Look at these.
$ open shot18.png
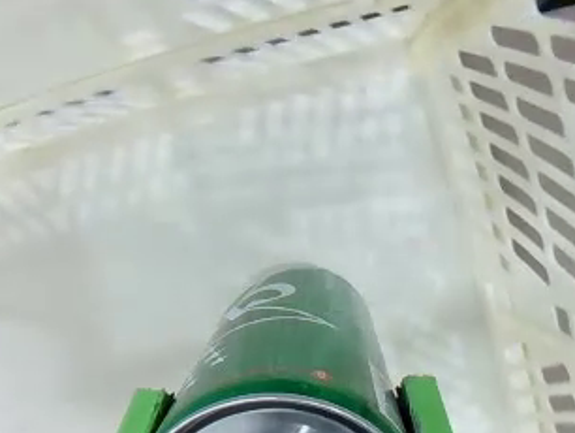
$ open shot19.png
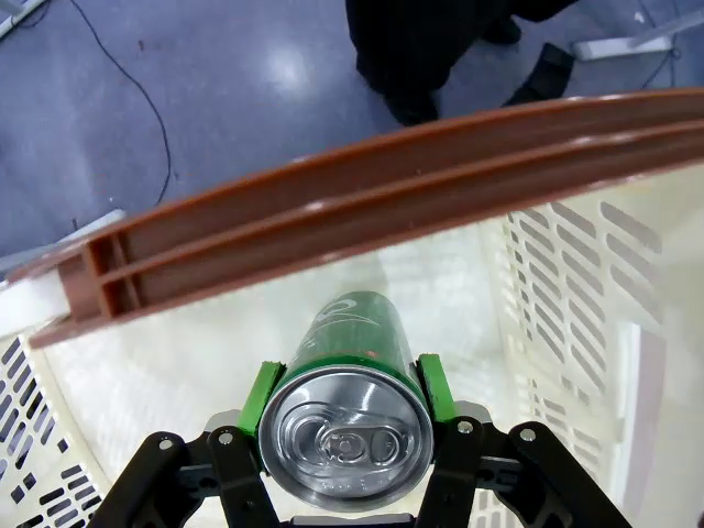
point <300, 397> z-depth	4 in
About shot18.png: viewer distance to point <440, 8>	9 in
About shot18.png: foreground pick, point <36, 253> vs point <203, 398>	point <203, 398>
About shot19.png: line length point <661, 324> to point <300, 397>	5 in
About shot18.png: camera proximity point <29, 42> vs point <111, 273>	point <29, 42>
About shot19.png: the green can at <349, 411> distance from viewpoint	4 in
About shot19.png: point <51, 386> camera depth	10 in
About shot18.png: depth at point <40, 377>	12 in
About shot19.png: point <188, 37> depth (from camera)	32 in
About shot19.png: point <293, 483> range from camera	4 in
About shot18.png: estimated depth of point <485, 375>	12 in
